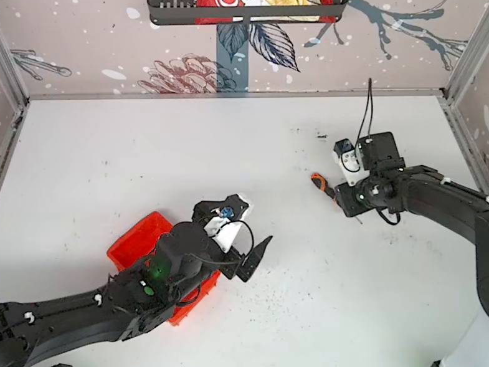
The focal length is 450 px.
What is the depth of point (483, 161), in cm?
114.3
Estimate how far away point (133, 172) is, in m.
1.076
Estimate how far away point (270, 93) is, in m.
1.269
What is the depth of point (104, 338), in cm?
56.9
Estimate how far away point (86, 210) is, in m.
1.042
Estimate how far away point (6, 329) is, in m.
0.462
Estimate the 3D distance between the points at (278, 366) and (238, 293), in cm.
14.6
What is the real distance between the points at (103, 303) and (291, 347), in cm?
42.7
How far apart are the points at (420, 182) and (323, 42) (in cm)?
57.9
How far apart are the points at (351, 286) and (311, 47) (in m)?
0.593
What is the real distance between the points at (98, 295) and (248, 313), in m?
0.395
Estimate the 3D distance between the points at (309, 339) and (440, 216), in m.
0.372
